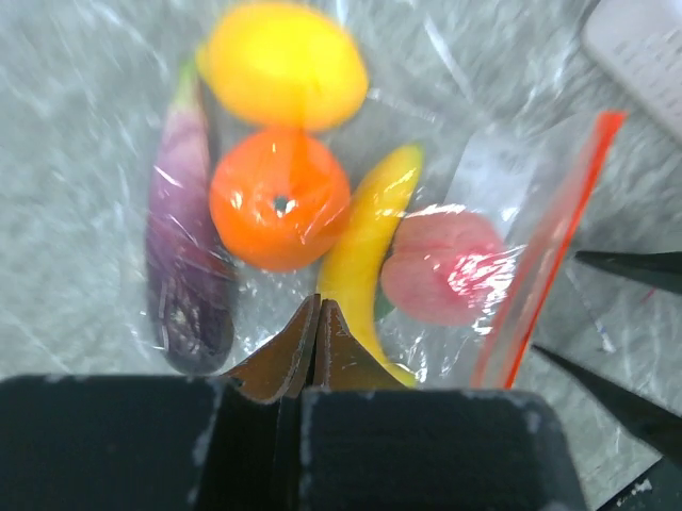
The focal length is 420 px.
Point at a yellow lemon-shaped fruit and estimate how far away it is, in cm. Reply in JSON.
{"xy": [278, 63], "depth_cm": 19.7}
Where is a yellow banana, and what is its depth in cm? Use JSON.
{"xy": [348, 274], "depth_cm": 24.5}
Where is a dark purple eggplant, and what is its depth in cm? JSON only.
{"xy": [190, 272], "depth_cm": 22.1}
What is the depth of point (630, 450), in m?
0.336
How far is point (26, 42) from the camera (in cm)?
23.3
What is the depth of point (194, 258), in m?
0.222
